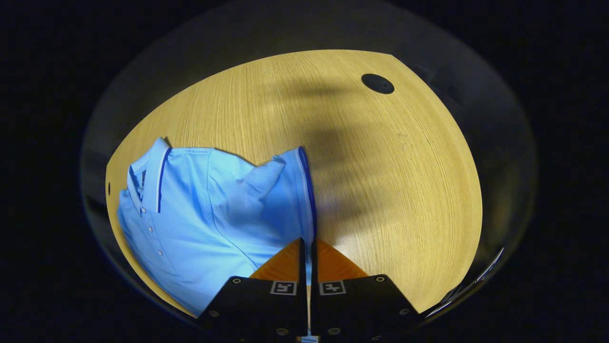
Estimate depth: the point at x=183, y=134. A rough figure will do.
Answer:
17 cm
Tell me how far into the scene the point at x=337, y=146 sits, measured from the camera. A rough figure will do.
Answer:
15 cm
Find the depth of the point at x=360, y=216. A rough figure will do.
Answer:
14 cm
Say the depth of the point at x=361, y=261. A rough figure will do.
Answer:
13 cm
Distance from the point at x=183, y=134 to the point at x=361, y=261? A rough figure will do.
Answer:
30 cm
